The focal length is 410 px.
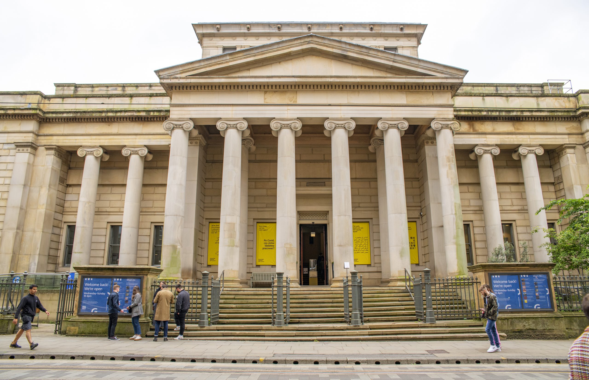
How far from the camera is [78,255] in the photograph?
72.2 ft

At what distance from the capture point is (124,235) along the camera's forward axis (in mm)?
22109

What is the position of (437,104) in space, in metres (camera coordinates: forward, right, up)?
(20.56, 7.16, 4.31)

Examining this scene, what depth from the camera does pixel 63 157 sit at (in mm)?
24641

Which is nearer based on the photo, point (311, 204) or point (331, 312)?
point (331, 312)

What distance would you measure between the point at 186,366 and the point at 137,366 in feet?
3.36

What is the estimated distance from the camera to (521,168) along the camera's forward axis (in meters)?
25.1

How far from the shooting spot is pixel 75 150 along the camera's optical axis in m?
24.5

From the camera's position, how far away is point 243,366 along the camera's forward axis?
899 cm

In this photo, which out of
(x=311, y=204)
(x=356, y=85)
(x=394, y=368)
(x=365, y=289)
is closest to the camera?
(x=394, y=368)

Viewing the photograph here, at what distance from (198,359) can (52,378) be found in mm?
3024

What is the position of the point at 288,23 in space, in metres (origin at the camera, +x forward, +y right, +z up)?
(27.77, -0.41, 11.30)

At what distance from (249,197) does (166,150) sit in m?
5.77

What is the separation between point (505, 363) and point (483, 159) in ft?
52.8

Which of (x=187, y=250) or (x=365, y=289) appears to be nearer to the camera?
(x=365, y=289)

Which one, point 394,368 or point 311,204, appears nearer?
point 394,368

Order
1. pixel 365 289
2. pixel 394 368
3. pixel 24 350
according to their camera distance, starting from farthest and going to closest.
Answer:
pixel 365 289
pixel 24 350
pixel 394 368

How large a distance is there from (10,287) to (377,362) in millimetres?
12986

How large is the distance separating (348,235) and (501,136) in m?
11.8

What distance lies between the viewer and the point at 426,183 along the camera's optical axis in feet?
74.1

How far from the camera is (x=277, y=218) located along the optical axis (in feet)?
63.0

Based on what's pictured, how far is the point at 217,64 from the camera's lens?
66.6 feet

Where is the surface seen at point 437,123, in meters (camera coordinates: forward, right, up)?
(20.38, 7.15, 3.33)
